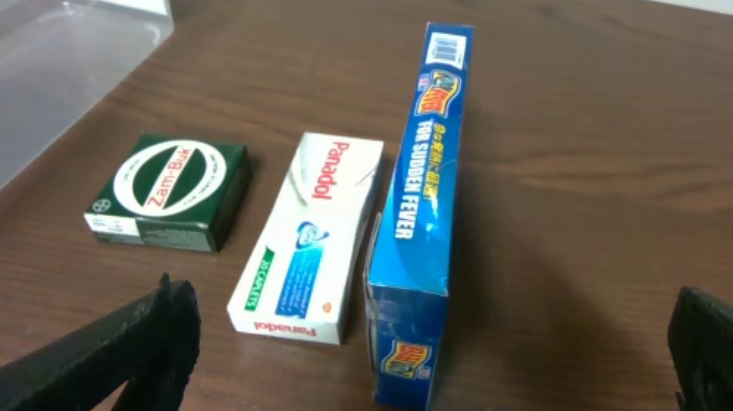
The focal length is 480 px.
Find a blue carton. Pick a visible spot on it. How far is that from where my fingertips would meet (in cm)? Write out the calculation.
Where the fingertips would meet: pixel (432, 324), depth: about 9.5 cm
Blue carton: pixel (410, 251), depth: about 15.4 cm
Forward = object depth - fingertip depth = 15.4 - 9.5 = 5.9 cm
Right of the fingertips: about -0.7 cm
Down from the fingertips: about -0.2 cm
Distance = sqrt(forward^2 + right^2 + down^2) = sqrt(5.9^2 + (-0.7)^2 + (-0.2)^2) = 5.9 cm
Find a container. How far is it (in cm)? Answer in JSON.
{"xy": [71, 19], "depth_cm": 28.9}
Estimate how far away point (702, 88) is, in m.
0.450
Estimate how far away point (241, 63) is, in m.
0.382
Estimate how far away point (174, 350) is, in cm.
8.7
